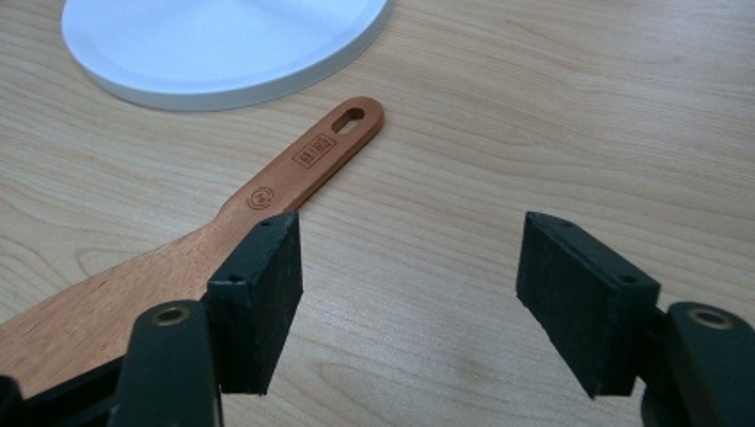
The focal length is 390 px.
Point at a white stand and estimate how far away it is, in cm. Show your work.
Pixel: (187, 56)
Edge pixels: (72, 55), (358, 55)
Size in pixels = 358 - 72 = 286 px
True size ≈ 16.3 cm
Distance from the camera = focal length × true size / size in pixels = 390 × 16.3 / 286 = 22.2 cm
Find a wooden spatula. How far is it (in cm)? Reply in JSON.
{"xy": [66, 335], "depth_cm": 14.0}
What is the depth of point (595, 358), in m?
0.072
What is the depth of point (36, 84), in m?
0.222
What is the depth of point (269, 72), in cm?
20.4
